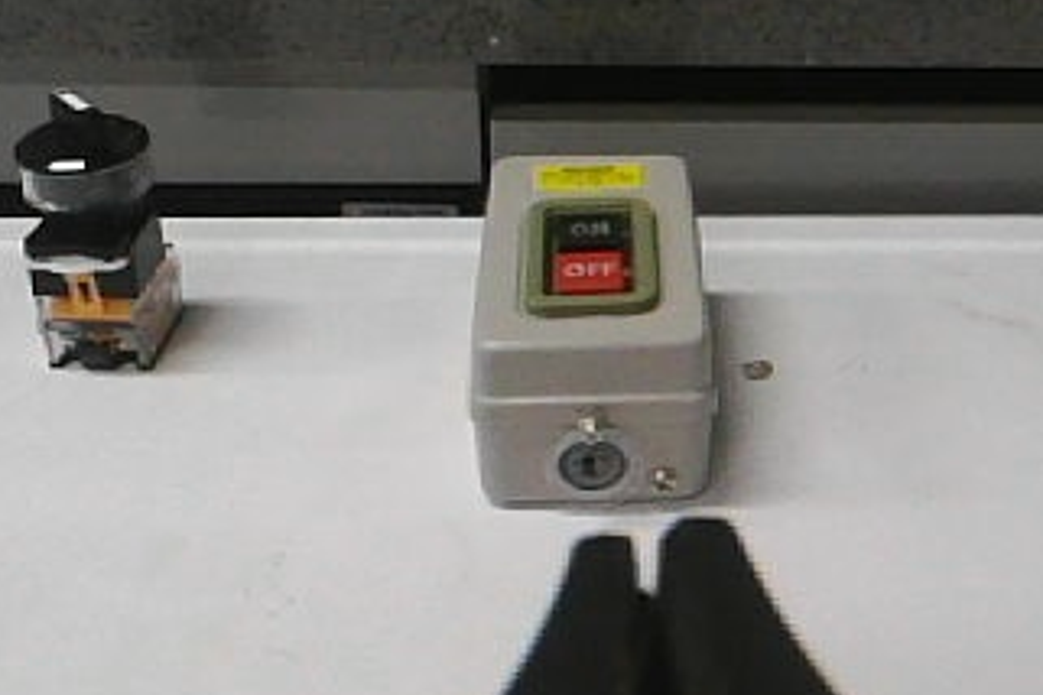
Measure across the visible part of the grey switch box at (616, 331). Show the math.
Real size ≈ 5.6 cm
Edges: (476, 331), (709, 331)
Size in the image = 709 - 476 = 233 px
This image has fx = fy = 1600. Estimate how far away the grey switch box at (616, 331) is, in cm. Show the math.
Depth = focal length · real size / size in the image = 1600 · 5.6 / 233 = 38.5 cm
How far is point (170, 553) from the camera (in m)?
0.38
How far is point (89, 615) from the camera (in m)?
0.36
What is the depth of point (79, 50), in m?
0.50
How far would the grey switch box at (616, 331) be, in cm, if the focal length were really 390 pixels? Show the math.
Depth = focal length · real size / size in the image = 390 · 5.6 / 233 = 9.4 cm
